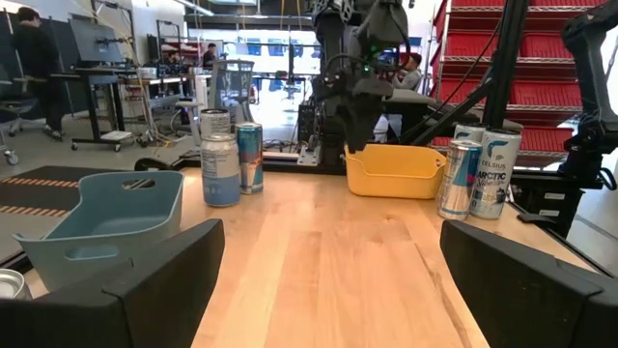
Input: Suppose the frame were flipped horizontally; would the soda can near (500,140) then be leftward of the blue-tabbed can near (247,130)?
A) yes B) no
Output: A
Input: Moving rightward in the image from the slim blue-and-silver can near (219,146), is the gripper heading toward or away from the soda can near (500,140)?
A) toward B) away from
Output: A
